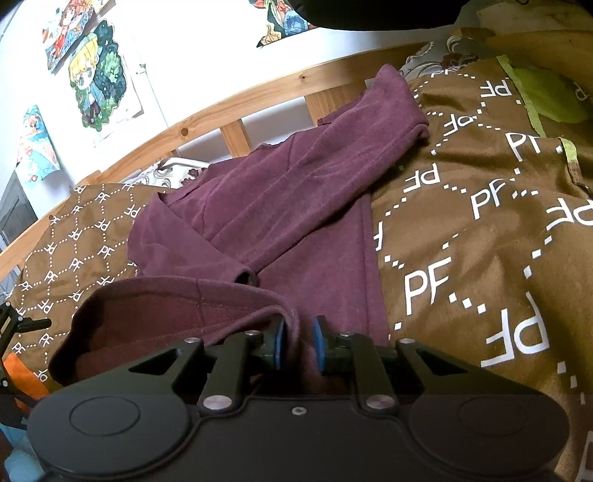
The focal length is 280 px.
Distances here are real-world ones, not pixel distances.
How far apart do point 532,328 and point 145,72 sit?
0.819 meters

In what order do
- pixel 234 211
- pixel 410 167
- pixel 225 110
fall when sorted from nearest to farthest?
1. pixel 410 167
2. pixel 234 211
3. pixel 225 110

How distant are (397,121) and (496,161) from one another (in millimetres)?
99

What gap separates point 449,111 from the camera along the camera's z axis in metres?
0.205

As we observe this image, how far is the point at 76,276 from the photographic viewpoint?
15.67 inches

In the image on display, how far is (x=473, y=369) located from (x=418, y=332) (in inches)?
2.93

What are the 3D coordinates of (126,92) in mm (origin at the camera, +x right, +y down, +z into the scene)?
(-470, -443, 540)

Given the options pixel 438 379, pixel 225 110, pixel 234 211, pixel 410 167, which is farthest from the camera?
pixel 225 110

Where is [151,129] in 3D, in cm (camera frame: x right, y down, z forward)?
(-39.6, -33.5, 60.4)

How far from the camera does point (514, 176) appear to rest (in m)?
0.145

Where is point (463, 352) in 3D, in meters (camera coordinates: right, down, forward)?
(0.075, 0.044, 0.106)

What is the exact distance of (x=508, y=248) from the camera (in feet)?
0.345

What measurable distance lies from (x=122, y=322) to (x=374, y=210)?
231mm

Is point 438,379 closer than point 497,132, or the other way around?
point 438,379

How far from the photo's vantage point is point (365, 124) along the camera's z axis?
0.255 meters

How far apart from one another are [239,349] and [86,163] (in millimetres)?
976

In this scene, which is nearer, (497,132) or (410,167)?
(497,132)

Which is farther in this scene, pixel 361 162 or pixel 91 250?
pixel 91 250

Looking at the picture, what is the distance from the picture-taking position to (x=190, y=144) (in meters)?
0.570

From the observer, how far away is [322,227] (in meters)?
0.242

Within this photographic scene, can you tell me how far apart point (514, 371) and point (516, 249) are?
54 millimetres

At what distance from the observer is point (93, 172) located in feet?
2.145

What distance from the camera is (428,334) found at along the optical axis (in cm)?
13.0
